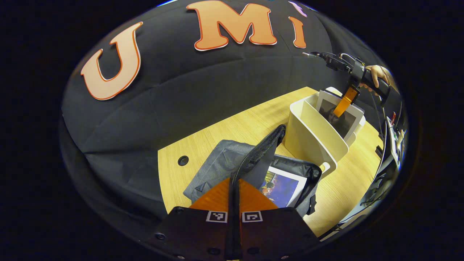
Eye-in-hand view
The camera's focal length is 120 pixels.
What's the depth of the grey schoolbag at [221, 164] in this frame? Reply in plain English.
Maybe 385mm.
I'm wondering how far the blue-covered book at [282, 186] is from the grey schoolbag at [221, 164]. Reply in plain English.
roughly 221mm
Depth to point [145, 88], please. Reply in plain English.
About 289mm from the camera.
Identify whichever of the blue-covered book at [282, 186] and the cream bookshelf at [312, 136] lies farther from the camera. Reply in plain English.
The blue-covered book is farther.
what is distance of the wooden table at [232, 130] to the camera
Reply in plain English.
It's roughly 541mm from the lens.
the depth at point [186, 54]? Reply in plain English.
I'd estimate 275mm.
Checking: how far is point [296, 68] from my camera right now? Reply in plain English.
The camera is 519mm from point [296, 68].
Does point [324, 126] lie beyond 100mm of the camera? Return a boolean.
True
